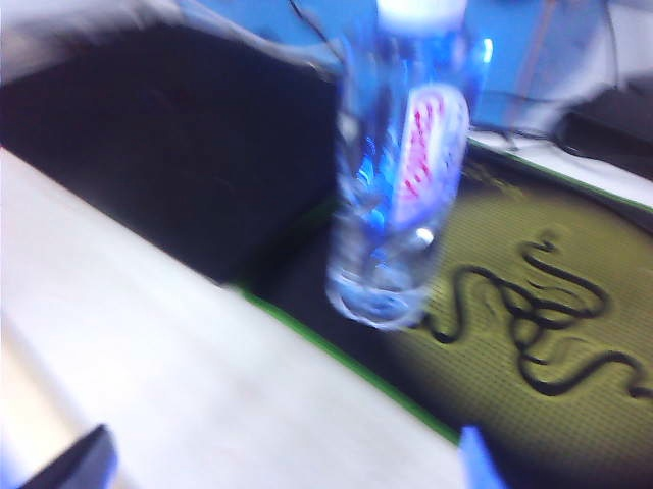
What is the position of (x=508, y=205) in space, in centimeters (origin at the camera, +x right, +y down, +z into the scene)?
(13.0, -2.8, 34.4)

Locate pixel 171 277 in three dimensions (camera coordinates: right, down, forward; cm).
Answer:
(-12.9, 2.8, 37.3)

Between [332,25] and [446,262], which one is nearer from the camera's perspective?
[446,262]

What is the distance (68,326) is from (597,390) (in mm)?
343

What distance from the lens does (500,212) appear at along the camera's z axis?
1.110 feet

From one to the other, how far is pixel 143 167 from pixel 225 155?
0.199 feet

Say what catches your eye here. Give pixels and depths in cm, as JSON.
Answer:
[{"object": "mat", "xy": [531, 295], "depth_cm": 28.3}, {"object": "bottle", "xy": [403, 163], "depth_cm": 19.4}, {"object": "laptop", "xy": [173, 143], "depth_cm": 36.6}]

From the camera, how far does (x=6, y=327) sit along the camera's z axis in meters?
0.337

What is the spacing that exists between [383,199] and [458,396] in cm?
11.1

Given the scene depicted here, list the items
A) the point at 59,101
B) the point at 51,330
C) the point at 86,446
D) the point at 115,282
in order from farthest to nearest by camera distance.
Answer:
the point at 59,101 → the point at 115,282 → the point at 51,330 → the point at 86,446

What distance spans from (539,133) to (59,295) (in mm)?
418

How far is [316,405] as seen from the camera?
296 millimetres

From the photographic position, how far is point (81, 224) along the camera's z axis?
0.418m

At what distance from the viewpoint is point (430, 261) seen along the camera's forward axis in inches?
9.65

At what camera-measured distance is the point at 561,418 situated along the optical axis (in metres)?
0.229

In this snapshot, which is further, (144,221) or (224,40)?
(224,40)

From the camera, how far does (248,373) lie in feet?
1.021

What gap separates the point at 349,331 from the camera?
265 mm
